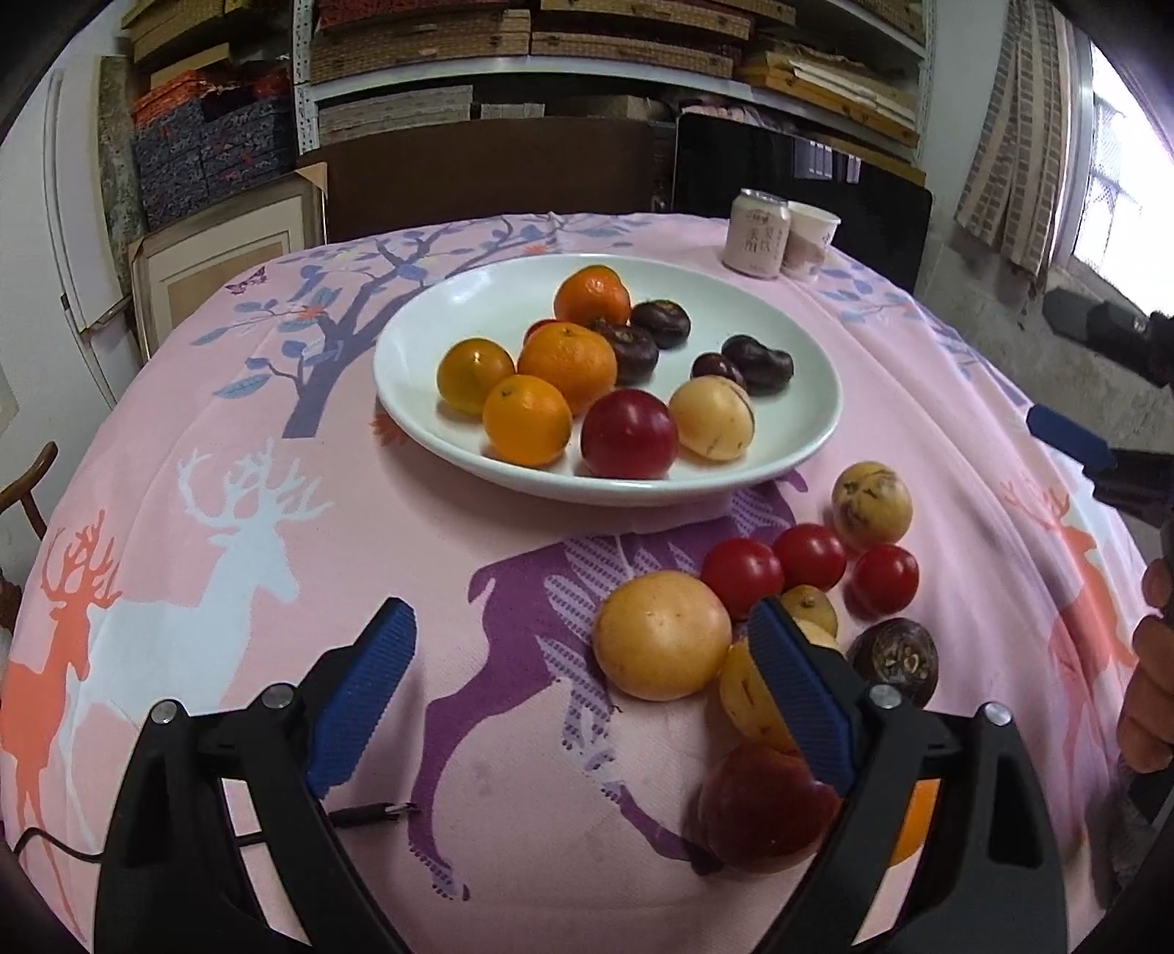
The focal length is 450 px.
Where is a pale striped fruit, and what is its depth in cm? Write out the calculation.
Position in the image: (710, 419)
Edge pixels: (700, 377), (728, 462)
Size in pixels = √((728 - 700)² + (462 - 377)²) = 89 px
True size ≈ 3.9 cm
Depth = focal length · true size / size in pixels = 450 · 3.9 / 89 = 19.7 cm
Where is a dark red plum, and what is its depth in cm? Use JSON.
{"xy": [764, 804], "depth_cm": 8.4}
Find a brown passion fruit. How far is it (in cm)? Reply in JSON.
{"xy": [894, 657], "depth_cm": 12.2}
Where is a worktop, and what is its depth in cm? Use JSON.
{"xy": [221, 602], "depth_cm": 13.8}
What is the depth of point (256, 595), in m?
0.14
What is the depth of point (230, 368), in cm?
25.7
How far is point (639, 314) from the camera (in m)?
0.27
